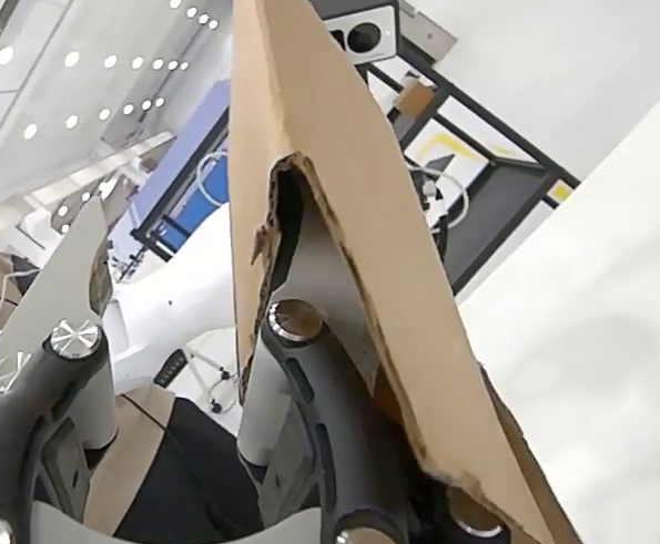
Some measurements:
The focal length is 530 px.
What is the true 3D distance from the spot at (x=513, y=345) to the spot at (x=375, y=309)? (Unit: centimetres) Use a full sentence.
The direct distance between the spot at (x=513, y=345) and the spot at (x=375, y=309) works out to 52.6 cm.
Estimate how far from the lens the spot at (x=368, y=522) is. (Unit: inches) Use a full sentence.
The camera sees the spot at (x=368, y=522) at a depth of 2.8 in.
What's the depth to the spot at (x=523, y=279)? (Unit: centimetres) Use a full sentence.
In camera coordinates, the spot at (x=523, y=279) has a depth of 62.7 cm.
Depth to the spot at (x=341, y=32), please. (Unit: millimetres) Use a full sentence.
Looking through the camera, the spot at (x=341, y=32) is about 291 mm away.
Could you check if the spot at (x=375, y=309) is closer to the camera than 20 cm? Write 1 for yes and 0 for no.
1
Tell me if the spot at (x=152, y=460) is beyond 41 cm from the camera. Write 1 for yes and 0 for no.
1
